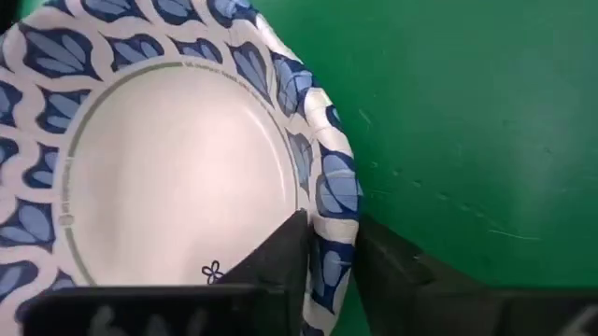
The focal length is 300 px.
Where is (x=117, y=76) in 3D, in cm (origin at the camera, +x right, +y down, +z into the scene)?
(-8.7, -4.5, 14.2)

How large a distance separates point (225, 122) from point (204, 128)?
0.48 inches

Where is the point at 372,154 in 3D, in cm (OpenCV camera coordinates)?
(2.9, -0.7, 12.4)

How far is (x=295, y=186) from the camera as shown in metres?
0.121

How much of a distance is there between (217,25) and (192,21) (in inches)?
0.52

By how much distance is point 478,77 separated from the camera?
0.109m

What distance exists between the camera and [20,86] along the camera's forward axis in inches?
5.17

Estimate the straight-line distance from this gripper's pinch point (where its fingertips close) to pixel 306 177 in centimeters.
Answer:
1.9

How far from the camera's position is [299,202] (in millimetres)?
119

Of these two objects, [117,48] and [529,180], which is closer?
[529,180]

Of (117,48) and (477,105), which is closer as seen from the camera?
(477,105)

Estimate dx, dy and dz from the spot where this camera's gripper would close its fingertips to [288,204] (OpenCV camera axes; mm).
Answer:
(-16, -5, 15)

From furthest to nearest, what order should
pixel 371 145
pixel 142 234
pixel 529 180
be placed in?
pixel 142 234
pixel 371 145
pixel 529 180

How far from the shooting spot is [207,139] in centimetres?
14.1

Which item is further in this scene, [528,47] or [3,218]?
[3,218]

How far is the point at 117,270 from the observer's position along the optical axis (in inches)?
5.81

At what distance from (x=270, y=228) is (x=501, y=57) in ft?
0.355

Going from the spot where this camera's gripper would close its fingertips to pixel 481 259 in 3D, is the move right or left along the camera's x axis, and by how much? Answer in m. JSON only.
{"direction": "right", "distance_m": 0.052}

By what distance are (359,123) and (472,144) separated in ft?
0.141

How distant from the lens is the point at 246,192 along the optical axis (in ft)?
0.439

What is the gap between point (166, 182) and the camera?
0.488 feet

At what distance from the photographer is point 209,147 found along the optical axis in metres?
0.141

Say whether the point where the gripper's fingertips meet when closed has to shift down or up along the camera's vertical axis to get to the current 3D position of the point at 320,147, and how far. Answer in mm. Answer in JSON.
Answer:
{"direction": "up", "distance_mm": 26}

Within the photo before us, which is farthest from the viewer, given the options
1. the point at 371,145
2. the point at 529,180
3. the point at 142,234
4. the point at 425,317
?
the point at 142,234

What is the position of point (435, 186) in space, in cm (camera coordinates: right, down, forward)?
(5.0, 0.5, 11.2)

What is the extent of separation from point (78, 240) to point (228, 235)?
3.06 inches
